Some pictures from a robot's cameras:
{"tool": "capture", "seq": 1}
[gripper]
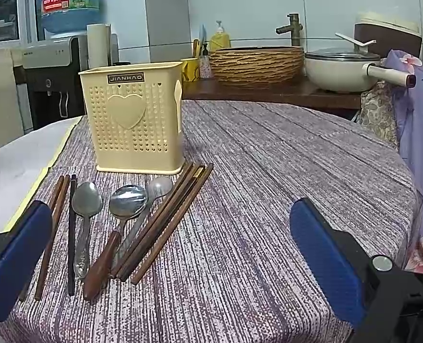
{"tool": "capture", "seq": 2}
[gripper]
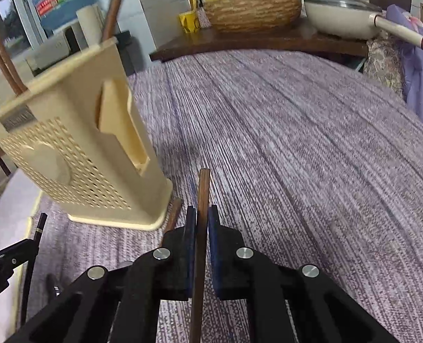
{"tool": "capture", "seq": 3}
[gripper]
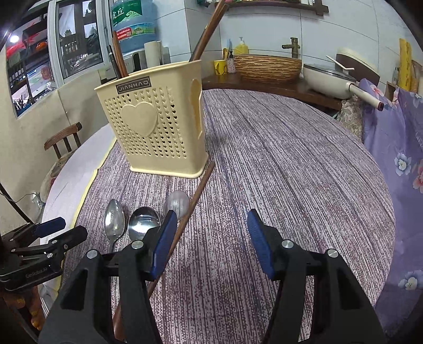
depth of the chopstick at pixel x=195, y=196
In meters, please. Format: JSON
{"value_m": 0.205}
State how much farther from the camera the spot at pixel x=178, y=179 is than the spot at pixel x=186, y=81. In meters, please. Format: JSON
{"value_m": 0.089}
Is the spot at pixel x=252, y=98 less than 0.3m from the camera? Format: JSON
{"value": false}
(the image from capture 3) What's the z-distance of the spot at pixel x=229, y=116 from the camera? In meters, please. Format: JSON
{"value_m": 0.382}
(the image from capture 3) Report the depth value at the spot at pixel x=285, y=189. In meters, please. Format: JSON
{"value_m": 0.203}
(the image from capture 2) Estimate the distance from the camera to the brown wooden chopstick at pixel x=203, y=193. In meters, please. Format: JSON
{"value_m": 0.137}
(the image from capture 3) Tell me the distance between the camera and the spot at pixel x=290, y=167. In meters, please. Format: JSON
{"value_m": 0.233}
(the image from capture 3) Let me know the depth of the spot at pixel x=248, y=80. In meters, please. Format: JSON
{"value_m": 0.733}
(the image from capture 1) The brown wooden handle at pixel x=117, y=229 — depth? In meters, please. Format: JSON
{"value_m": 0.299}
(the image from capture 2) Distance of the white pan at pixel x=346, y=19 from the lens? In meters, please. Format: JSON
{"value_m": 0.395}
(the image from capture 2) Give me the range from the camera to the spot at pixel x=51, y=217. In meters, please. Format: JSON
{"value_m": 0.224}
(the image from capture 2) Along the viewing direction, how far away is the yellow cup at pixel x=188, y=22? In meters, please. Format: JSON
{"value_m": 0.825}
